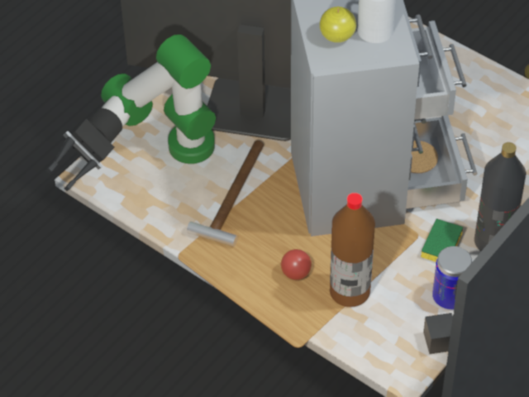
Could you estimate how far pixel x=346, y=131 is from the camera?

10.9 ft

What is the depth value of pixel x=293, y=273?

11.3 ft

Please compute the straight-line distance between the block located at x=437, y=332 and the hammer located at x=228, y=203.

1.9 ft

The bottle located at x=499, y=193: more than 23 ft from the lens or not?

no

